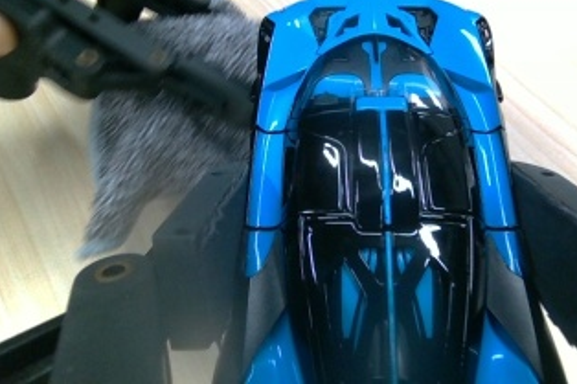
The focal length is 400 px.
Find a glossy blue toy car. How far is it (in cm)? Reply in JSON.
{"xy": [381, 210], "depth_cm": 7.6}
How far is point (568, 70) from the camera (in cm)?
23.3
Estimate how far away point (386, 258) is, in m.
0.073
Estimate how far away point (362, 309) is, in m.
0.071
